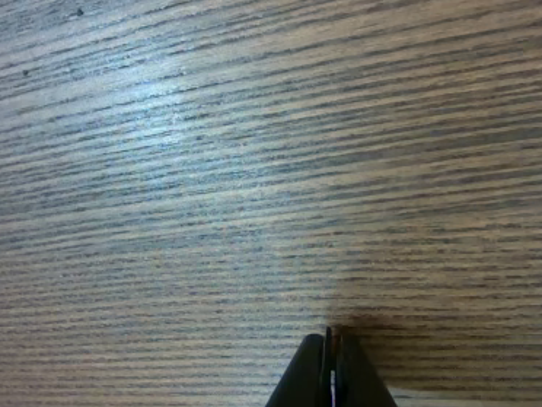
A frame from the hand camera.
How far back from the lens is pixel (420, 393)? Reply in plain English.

The z-distance from the camera to pixel (420, 393) is 3.7 in.

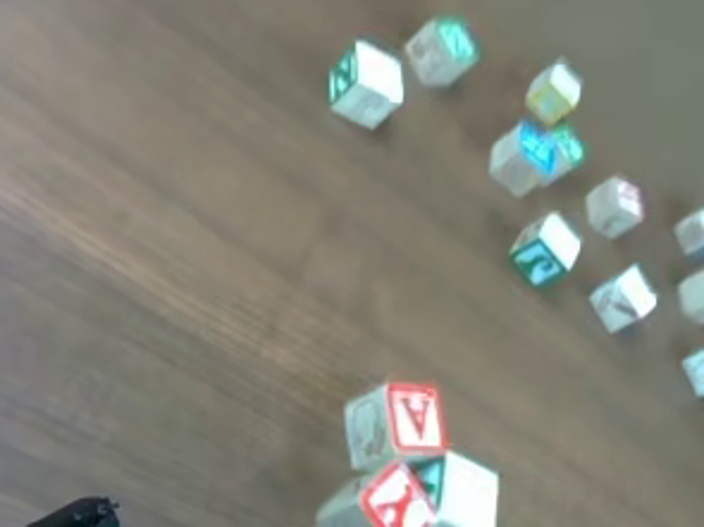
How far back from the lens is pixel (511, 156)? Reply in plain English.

The z-distance from the camera to pixel (511, 156) is 19.2 in.

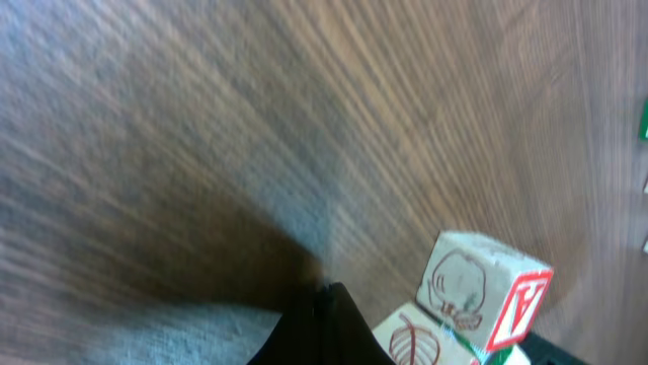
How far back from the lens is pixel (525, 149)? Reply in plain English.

The z-distance from the camera to pixel (525, 149) is 5.4 in.

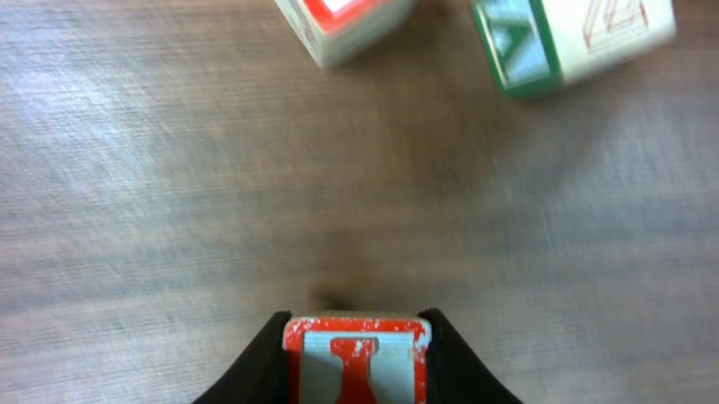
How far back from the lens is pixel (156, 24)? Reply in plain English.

The z-distance from the camera to pixel (156, 24) is 3.8 in.

